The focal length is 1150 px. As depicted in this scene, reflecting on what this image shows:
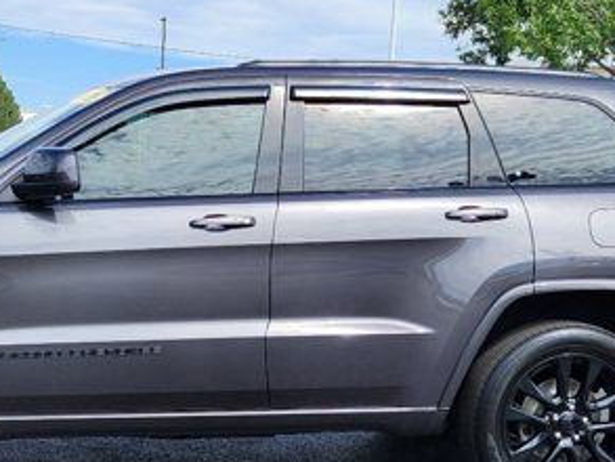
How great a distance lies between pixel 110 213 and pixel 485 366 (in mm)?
1580

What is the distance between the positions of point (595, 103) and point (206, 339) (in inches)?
74.1

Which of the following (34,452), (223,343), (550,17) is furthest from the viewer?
(550,17)

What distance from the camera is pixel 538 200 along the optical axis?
4610 mm

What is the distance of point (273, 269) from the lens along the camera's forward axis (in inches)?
171

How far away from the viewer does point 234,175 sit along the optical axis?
444 centimetres

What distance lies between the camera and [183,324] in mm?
4276

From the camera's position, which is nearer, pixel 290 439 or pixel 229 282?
pixel 229 282

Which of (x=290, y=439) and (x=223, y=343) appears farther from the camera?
(x=290, y=439)

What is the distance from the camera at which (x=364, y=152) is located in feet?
14.9

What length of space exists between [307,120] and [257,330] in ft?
2.80

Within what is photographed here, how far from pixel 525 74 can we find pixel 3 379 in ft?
7.98

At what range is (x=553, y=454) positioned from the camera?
4.61m

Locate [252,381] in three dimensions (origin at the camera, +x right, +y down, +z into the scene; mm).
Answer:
(-207, 570, 4341)

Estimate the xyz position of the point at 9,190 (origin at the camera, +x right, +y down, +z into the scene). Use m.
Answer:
(-1.13, -0.16, 4.26)

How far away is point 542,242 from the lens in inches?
179

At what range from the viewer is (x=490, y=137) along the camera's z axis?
15.4ft

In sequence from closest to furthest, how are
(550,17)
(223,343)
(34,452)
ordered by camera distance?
(223,343) → (34,452) → (550,17)

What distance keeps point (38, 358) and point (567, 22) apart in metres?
11.9

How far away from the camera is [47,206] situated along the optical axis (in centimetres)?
425

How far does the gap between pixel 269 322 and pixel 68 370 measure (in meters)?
0.78

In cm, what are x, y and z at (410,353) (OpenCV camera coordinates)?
(39, 47, 445)

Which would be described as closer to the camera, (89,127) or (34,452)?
(89,127)
